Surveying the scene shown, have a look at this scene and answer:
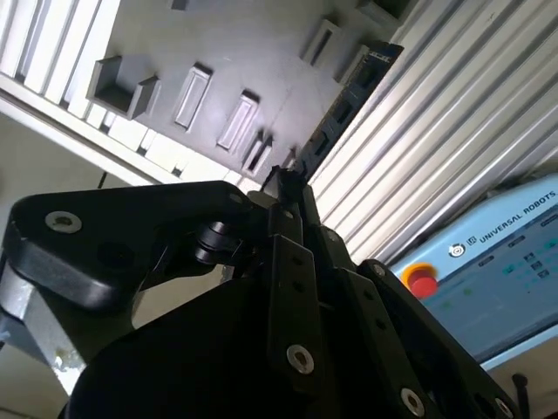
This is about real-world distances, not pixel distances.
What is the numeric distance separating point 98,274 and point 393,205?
1.142 ft

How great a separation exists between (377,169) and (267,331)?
0.31 metres

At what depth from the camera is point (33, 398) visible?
1.77m

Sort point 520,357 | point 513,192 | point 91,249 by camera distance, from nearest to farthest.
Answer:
point 91,249
point 513,192
point 520,357

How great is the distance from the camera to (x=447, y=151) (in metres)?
0.34

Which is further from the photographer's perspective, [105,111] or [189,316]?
[105,111]

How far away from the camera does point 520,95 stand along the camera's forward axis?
0.32m

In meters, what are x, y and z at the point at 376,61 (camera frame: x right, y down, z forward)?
(0.039, -0.059, 0.138)

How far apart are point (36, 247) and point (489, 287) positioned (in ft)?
1.45

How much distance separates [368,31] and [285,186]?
20.9cm

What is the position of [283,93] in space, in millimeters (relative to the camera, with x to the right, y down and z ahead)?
(5, -104, 311)

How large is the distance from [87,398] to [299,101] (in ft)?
0.97

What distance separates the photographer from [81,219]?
74 millimetres

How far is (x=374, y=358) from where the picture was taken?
70mm

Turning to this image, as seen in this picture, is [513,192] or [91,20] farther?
[513,192]

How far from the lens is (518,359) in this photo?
5.820 feet

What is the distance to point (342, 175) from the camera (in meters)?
0.36

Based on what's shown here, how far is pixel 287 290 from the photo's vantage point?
7.9cm

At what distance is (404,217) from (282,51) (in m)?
0.22

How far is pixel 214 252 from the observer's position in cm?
10.7

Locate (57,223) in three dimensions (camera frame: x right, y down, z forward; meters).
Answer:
(-0.045, 0.003, 0.070)

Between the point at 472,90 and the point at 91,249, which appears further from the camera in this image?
the point at 472,90

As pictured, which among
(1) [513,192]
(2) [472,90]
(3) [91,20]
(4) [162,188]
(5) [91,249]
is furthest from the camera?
(1) [513,192]
